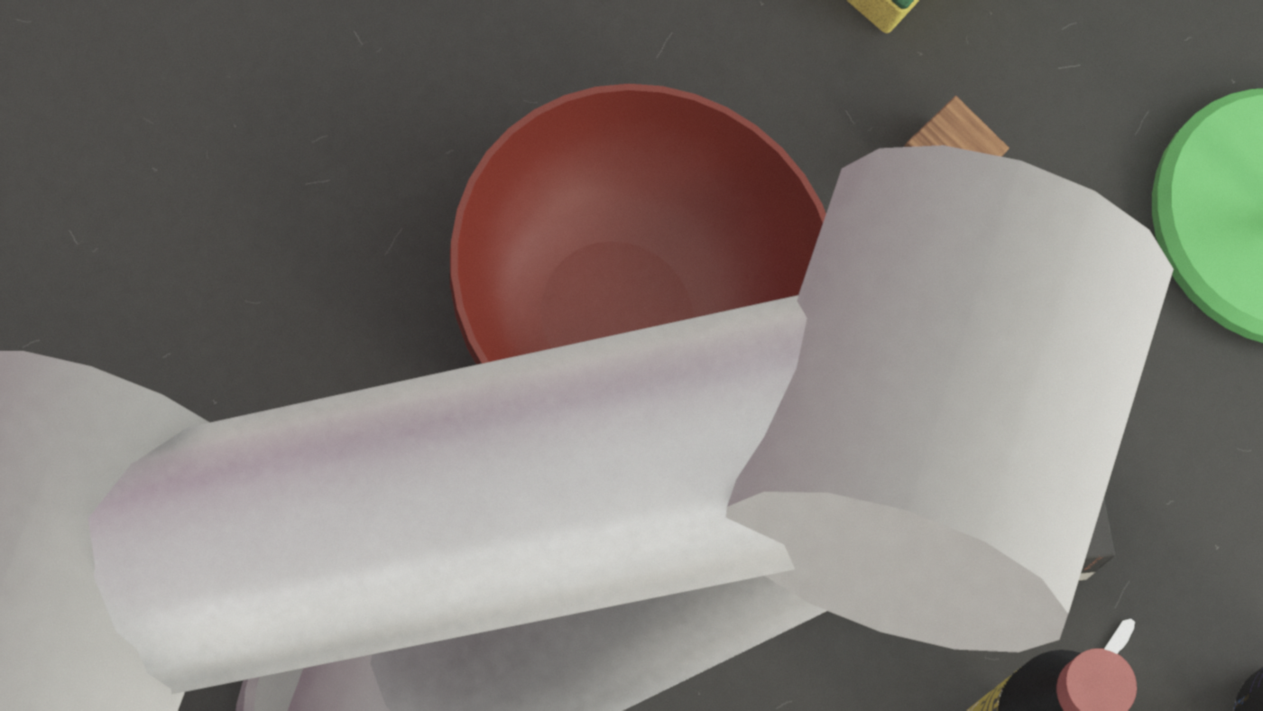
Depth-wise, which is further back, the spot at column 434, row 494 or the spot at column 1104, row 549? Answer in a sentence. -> That's the spot at column 1104, row 549.
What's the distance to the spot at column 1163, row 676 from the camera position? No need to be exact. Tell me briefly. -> Roughly 2.0 m.
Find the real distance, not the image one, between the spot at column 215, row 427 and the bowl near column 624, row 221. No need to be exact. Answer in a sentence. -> It comes to 0.6 m.
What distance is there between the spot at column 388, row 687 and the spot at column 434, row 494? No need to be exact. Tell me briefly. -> Around 0.4 m.
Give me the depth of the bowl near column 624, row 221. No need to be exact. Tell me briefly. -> Somewhere near 2.0 m.
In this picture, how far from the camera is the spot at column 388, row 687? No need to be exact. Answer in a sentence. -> Its depth is about 1.7 m.
